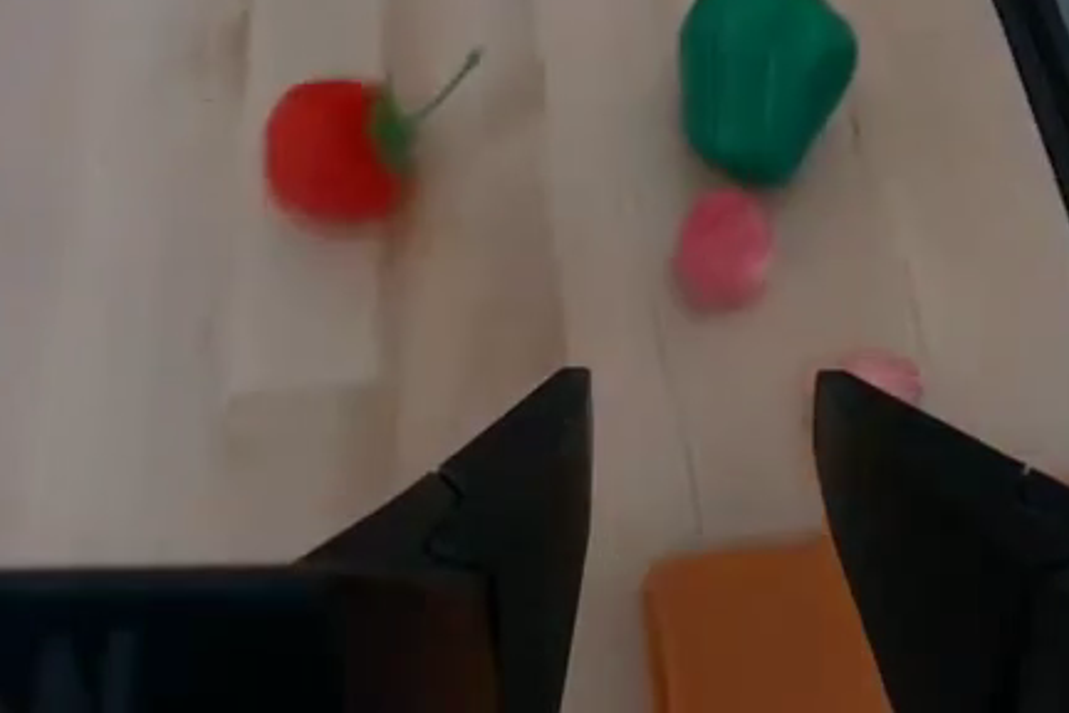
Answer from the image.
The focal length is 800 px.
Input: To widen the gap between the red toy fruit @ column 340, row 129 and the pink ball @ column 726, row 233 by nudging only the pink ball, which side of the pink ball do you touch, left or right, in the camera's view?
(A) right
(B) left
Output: (B) left
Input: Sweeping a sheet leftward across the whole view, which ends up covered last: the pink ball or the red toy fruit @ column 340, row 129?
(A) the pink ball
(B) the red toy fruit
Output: (B) the red toy fruit
